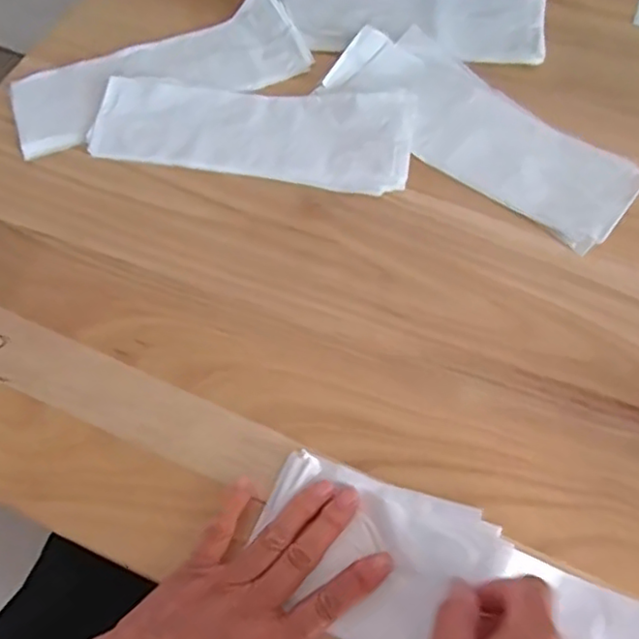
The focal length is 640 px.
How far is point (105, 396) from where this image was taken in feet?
1.425

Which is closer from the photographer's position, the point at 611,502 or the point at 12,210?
the point at 611,502

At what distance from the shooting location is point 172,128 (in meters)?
0.532

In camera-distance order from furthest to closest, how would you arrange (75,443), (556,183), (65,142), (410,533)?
(65,142) > (556,183) > (75,443) > (410,533)

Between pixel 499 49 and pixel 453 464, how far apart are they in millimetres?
364

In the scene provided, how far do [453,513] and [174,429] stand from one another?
18.7 centimetres

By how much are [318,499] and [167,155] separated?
0.305 metres

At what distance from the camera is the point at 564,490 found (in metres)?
0.380

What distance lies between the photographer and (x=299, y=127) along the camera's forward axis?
525 mm

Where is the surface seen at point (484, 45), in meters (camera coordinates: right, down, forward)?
(0.143, -0.236, 0.552)

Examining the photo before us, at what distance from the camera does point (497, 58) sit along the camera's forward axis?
547mm

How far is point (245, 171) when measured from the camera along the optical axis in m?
0.513

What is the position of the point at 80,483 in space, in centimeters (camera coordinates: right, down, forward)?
(-15.1, 10.4, 40.7)

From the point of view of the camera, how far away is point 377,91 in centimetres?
52.7

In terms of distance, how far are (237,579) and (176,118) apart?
37.0cm

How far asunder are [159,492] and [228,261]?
0.169 metres

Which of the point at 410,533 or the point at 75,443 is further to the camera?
the point at 75,443

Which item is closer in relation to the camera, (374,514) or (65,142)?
(374,514)

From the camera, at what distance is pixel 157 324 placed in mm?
454

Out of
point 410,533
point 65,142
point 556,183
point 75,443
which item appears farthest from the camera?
point 65,142

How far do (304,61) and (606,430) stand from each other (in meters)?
0.388

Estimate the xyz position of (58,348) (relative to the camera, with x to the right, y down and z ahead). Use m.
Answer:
(-0.181, 0.020, 0.451)

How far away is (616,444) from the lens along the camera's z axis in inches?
15.31
